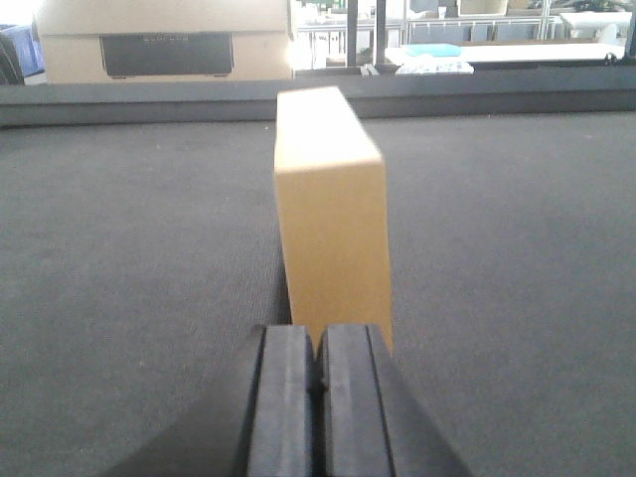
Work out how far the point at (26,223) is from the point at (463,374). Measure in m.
0.486 m or so.
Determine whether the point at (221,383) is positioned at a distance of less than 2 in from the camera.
no
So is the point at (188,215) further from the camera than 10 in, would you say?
yes
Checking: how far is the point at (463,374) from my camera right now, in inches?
Its depth is about 12.4 in.
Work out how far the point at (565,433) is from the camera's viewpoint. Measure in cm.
Approximately 26.9 cm.
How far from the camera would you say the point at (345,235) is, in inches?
Estimated at 9.1 in.
